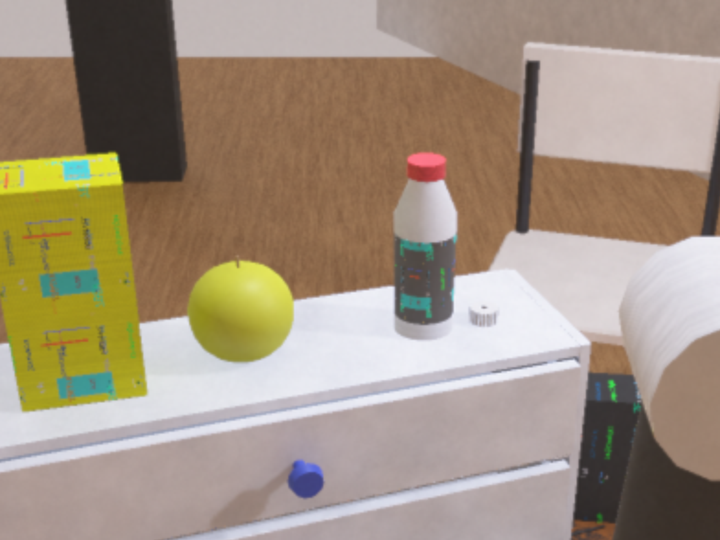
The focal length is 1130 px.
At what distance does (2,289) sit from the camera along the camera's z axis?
2.603 feet

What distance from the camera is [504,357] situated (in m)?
0.904

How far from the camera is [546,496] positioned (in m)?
0.962

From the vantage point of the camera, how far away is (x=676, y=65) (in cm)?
214.8

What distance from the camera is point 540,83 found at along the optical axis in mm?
2244

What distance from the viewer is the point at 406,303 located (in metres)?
0.921
